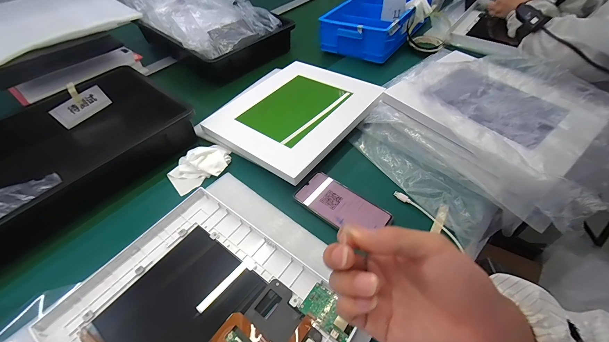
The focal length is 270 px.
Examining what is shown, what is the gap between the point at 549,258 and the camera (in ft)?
2.65

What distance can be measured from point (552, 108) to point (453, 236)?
304 millimetres

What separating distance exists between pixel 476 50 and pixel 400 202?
1.814ft

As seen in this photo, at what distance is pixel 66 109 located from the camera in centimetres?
58.0

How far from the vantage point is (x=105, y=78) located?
23.85 inches

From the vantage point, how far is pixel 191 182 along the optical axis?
0.48m

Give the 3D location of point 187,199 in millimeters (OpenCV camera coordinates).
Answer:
(-186, 46, 436)

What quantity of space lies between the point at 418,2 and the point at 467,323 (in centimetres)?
79.3

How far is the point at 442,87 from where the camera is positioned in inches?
18.90

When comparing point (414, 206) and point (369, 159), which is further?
point (369, 159)

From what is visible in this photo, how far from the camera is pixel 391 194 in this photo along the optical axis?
0.45 metres

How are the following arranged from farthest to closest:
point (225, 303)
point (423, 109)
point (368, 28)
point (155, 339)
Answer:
point (225, 303)
point (155, 339)
point (368, 28)
point (423, 109)

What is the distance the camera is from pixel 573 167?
1.263 feet

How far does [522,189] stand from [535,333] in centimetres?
25.9

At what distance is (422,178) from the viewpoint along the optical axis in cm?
45.7

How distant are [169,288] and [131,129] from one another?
0.46 meters

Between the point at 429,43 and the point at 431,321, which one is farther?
the point at 429,43

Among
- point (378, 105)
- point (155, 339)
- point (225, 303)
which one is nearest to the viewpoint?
point (378, 105)

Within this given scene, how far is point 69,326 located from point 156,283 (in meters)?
0.48

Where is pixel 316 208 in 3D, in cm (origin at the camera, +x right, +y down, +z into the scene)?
(2.0, 5.9, 43.5)

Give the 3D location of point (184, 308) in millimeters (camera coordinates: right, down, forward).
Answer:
(-349, 401, 797)

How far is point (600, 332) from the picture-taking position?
242mm

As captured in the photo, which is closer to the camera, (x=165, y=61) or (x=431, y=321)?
(x=431, y=321)
